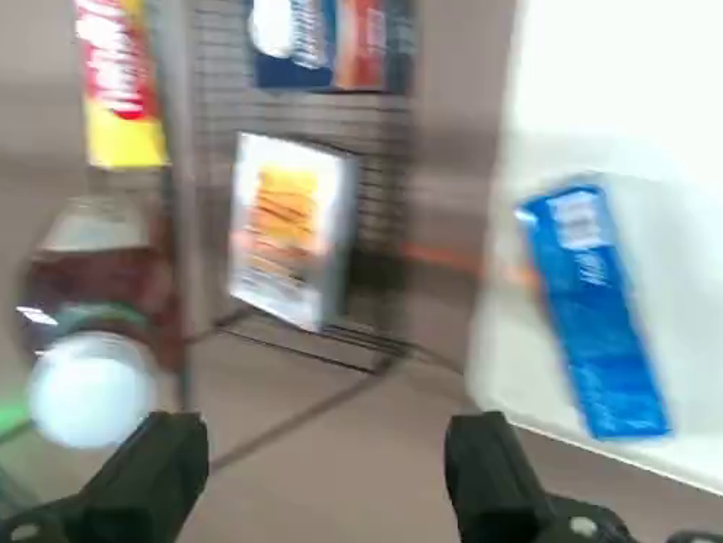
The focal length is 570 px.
distance from camera to the surface at (255, 387)? Report lengths in mm. Digits only.
Answer: 650
Next: the surface at (439, 10) or the surface at (717, 197), which is closer to the camera?
Answer: surface at (717, 197)
The surface at (247, 172) is how far from the camera? Report lengths in mm. Digits only.
Answer: 512
Quick one: depth of the surface at (48, 187)? Report lengths in mm. Digits only.
Answer: 763
Determine whether the surface at (28, 67) or the surface at (679, 453) is closer to the camera.
Answer: surface at (679, 453)
Judging from the image, how far is the surface at (255, 387) from the surface at (247, 172)? Report lengths in mm. Digits only.
Answer: 262
If I drew a straight line from the surface at (48, 187) to the surface at (679, 453), how long would it be? Report lengths in mm. Digits only.
Answer: 788
